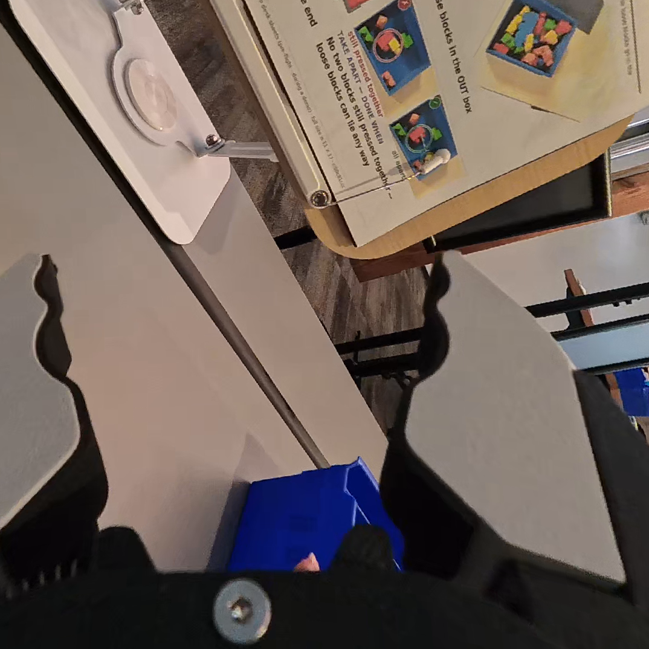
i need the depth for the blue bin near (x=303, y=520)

around 380 mm

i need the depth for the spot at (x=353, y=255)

around 373 mm

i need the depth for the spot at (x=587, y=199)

around 892 mm

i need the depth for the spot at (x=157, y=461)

around 331 mm

